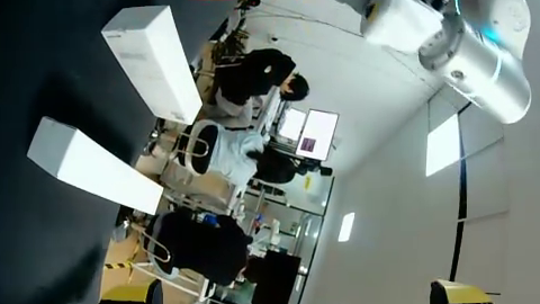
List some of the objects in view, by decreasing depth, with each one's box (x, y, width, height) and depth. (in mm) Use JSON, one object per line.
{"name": "computer monitor", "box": [296, 110, 43, 51], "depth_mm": 2606}
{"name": "office chair", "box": [172, 119, 47, 58], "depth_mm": 1371}
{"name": "office chair", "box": [132, 226, 77, 76], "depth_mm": 1283}
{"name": "white rectangular box", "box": [101, 6, 101, 118], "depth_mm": 242}

